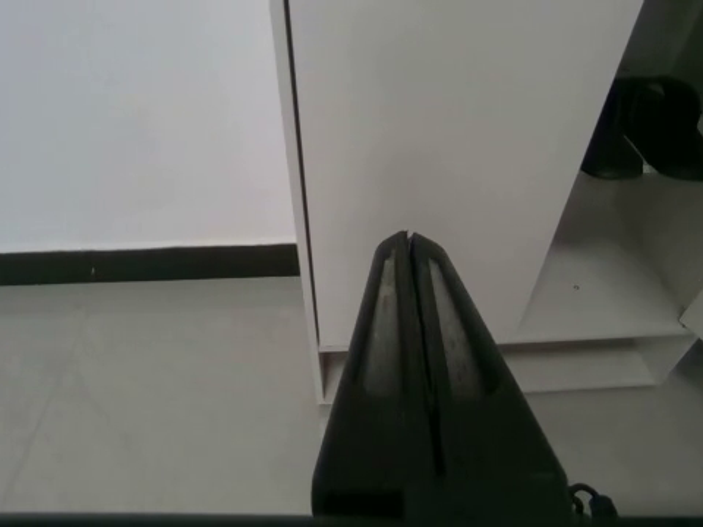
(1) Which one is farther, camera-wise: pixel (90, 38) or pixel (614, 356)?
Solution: pixel (614, 356)
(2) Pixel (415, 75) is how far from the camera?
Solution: 38.3 cm
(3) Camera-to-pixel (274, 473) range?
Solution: 69.3 cm
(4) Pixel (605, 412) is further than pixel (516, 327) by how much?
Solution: 11.9 cm
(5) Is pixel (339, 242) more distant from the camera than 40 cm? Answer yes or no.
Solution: yes
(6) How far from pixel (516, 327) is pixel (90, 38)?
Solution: 68.6 cm
